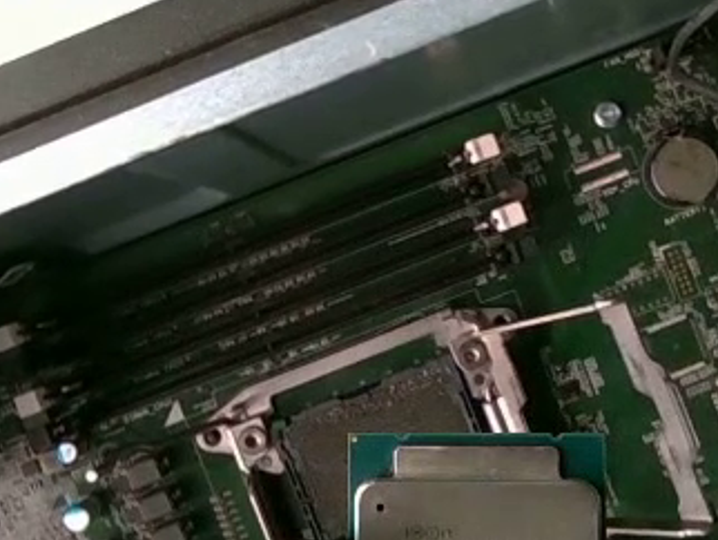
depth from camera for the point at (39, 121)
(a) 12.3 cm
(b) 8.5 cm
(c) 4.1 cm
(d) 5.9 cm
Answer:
a
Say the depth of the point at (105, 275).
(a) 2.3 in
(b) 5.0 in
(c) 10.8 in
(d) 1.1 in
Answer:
c
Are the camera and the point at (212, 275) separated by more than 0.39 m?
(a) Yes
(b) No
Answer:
b
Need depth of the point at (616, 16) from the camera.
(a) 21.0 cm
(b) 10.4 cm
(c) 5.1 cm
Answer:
a
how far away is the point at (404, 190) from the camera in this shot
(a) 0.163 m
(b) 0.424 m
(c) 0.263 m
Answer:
c
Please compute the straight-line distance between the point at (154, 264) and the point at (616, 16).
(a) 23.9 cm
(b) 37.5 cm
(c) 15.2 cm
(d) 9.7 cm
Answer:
c
